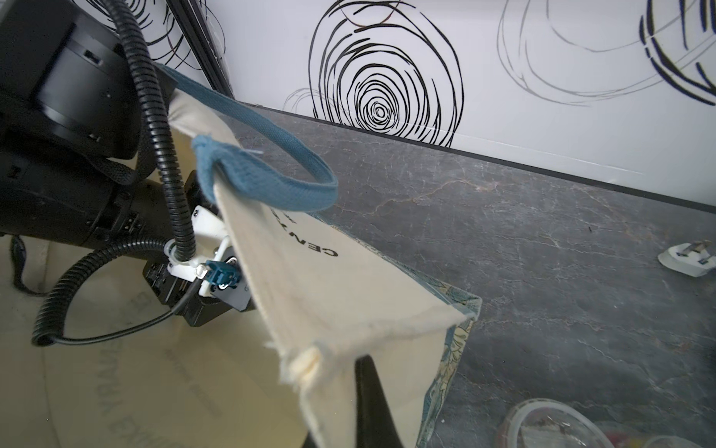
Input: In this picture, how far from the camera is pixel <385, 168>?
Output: 440 mm
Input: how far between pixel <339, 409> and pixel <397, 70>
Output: 480 mm
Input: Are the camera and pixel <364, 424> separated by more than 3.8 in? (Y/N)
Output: N
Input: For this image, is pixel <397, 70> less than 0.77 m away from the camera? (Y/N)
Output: Y
